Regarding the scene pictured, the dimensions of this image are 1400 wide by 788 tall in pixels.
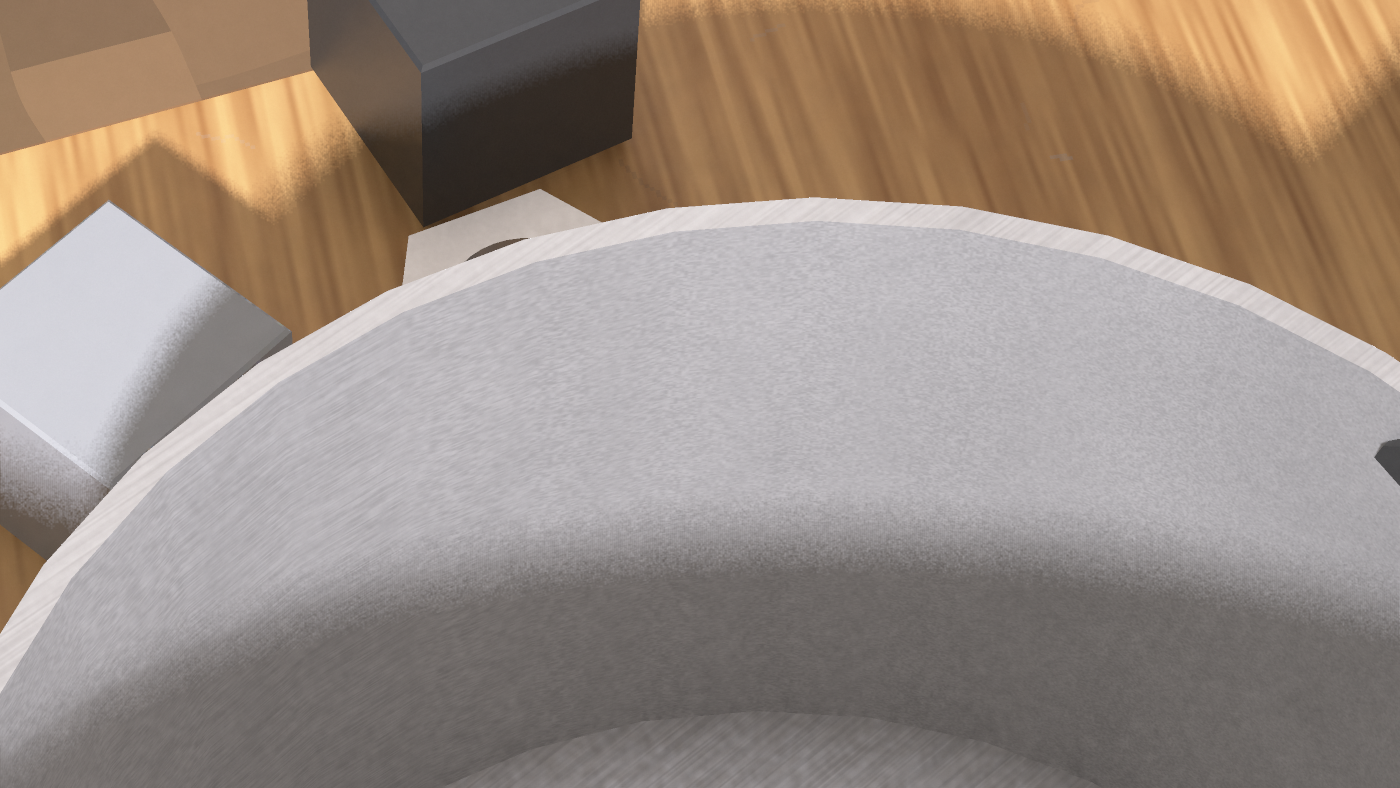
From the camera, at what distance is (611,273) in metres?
0.341

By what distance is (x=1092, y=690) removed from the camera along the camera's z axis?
1.297 feet

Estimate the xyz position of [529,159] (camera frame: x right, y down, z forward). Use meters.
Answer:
(-0.023, -0.031, 0.459)

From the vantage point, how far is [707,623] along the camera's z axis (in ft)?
1.299

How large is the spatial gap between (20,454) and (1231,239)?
16.6cm

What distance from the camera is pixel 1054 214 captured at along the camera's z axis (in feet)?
1.528

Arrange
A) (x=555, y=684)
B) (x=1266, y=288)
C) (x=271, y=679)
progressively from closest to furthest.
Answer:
(x=271, y=679)
(x=555, y=684)
(x=1266, y=288)

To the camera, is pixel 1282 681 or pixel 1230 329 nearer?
pixel 1230 329

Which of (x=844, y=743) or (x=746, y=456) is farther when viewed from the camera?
(x=844, y=743)

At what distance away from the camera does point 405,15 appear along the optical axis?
0.437 metres

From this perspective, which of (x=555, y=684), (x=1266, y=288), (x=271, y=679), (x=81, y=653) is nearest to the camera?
(x=81, y=653)

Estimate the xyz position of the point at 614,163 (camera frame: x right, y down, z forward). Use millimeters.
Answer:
(-12, -31, 467)

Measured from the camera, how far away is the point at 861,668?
0.404 meters

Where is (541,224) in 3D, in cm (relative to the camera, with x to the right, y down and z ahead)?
(-2.0, -2.2, 43.8)

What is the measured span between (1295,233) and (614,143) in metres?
0.093

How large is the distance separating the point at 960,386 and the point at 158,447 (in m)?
0.088

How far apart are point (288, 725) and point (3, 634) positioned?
0.067 metres

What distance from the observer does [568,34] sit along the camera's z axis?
0.443 m

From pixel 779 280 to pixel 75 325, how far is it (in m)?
0.102

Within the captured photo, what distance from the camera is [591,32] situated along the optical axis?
1.460 ft

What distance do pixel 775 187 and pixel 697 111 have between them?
0.017 m

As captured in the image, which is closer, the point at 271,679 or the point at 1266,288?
the point at 271,679

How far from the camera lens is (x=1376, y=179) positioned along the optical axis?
0.473m
